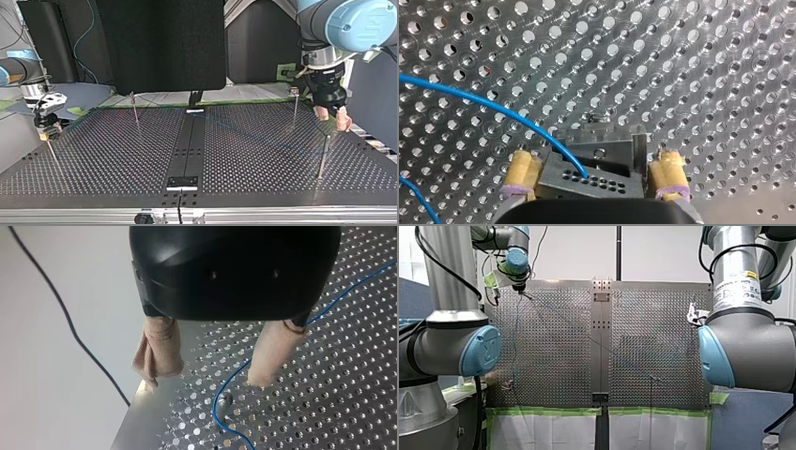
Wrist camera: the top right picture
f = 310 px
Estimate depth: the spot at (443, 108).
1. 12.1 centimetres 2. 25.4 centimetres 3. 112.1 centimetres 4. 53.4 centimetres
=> 2
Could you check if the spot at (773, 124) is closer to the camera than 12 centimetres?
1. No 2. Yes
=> 1
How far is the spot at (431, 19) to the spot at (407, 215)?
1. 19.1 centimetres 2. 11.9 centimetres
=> 1
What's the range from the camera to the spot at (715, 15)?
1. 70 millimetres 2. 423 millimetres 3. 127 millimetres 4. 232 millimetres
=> 4
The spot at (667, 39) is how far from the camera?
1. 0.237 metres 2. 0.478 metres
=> 1
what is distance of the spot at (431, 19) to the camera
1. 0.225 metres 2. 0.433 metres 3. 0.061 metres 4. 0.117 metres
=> 1
